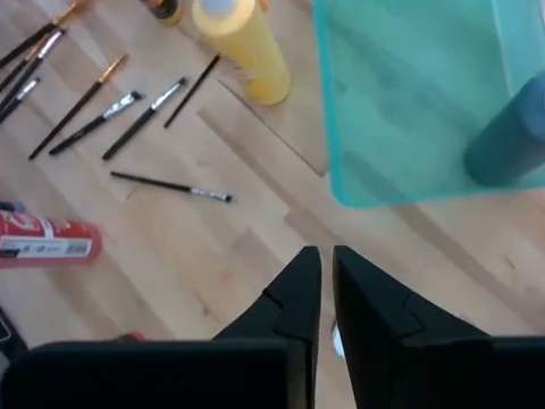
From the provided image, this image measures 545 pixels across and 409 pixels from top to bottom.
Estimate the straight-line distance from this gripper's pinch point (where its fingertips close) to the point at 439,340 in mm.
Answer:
53

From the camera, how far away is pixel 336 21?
0.39 m

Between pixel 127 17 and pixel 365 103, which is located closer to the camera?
pixel 365 103

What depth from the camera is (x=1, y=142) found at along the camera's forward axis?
479 millimetres

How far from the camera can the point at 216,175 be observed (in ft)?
1.32

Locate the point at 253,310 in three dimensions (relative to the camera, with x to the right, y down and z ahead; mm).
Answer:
(-3, 19, 68)

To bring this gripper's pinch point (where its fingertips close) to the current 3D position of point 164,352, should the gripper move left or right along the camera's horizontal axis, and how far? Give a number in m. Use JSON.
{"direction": "left", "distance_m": 0.028}

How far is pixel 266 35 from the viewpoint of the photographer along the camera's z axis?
303 millimetres

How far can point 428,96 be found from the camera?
35.9 cm

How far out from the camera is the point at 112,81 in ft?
1.48

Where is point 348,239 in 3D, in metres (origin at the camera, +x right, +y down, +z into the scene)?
(0.075, 0.034, 0.360)

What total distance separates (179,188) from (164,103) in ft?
0.34

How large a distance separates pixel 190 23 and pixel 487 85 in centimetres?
33.4

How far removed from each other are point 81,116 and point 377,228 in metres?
0.37

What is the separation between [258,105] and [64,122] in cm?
24.0

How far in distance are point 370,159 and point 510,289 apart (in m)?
0.17

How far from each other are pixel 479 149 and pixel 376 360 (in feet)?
0.94

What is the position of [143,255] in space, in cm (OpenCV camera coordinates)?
(-13.9, 5.5, 41.1)

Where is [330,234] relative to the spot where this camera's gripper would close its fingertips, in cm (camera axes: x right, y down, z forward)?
(4.1, 1.2, 25.7)

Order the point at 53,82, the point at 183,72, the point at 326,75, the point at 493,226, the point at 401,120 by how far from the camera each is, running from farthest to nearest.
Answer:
the point at 53,82
the point at 183,72
the point at 326,75
the point at 401,120
the point at 493,226

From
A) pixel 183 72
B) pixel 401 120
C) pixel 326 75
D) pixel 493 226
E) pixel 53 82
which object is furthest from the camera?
pixel 53 82

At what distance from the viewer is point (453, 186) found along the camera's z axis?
0.34 meters

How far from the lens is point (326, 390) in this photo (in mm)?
347

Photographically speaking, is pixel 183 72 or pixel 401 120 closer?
pixel 401 120

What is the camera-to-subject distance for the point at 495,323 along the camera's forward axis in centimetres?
31.8

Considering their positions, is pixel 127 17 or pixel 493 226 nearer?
pixel 493 226

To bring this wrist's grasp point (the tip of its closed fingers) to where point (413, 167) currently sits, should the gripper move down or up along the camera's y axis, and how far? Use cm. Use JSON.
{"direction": "up", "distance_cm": 5.5}
